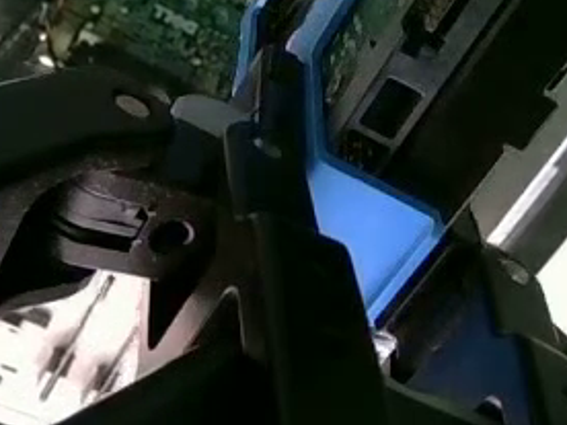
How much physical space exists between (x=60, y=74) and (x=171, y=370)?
0.046 m

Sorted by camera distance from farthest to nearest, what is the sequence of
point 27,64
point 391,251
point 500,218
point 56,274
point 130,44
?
1. point 130,44
2. point 27,64
3. point 500,218
4. point 391,251
5. point 56,274

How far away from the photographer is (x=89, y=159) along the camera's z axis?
3.89 inches

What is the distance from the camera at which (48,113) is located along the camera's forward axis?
3.91 inches

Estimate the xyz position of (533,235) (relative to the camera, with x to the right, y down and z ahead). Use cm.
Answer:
(10.7, 1.0, 34.7)

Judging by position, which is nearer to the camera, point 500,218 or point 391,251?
point 391,251

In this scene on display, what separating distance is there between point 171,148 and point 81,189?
0.051 ft

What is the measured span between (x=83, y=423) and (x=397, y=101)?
0.079 metres

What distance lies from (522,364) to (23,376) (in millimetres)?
578

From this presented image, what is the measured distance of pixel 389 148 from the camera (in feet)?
0.444

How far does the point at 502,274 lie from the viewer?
0.419 feet

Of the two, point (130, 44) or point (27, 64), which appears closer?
point (27, 64)

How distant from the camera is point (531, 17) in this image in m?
0.121

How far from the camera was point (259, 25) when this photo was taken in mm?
211

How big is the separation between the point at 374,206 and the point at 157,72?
0.367 metres

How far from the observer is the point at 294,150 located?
0.392 ft

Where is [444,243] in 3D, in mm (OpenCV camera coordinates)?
(27, 5, 138)

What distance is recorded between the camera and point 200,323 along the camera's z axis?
0.101 meters

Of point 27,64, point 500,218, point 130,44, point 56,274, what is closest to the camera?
point 56,274

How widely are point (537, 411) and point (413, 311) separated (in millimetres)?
44

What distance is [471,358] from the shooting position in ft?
0.376

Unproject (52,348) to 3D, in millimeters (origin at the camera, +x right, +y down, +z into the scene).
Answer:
(-171, 100, 606)

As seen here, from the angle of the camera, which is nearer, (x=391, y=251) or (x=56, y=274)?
(x=56, y=274)
